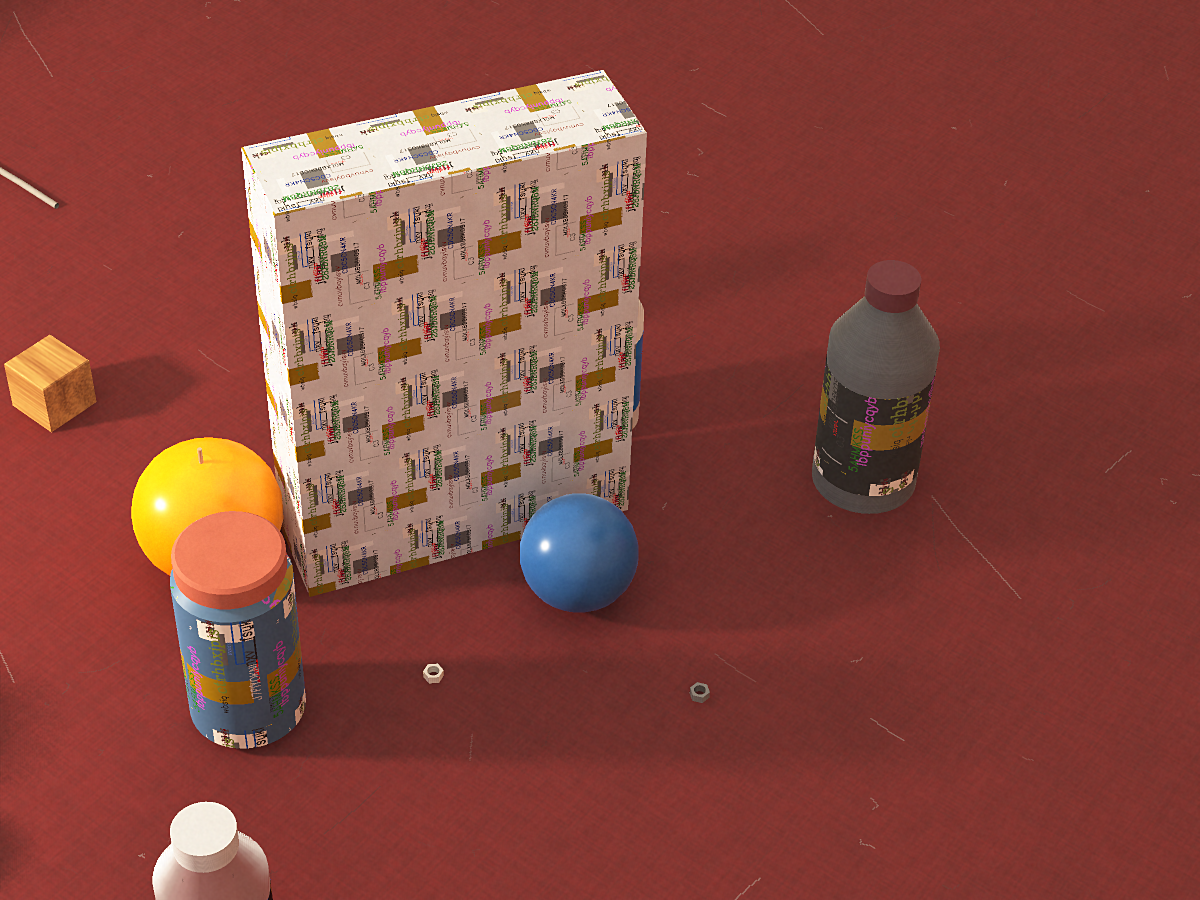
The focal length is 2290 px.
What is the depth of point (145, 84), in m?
1.64
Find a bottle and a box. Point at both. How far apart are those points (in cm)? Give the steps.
Bottle: at (876, 395), depth: about 128.7 cm
Box: at (447, 321), depth: about 119.1 cm
Offset across the image: about 23.8 cm
Depth offset = 128.7 - 119.1 = 9.6 cm
Straight-line distance = sqrt(offset across the image^2 + depth offset^2) = sqrt(23.8^2 + 9.6^2) = 25.7 cm
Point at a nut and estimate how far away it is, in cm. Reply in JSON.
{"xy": [699, 688], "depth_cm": 125.2}
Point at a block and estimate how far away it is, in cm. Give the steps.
Location: (50, 383)
Edge pixels: (28, 349), (73, 417)
Size in pixels = sqrt((73 - 28)^2 + (417 - 349)^2) = 82 px
Real size: about 4.9 cm
Depth = focal length * real size / size in pixels = 2290 * 4.9 / 82 = 136.8 cm
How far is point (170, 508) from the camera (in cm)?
124.8
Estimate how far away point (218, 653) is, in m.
1.16
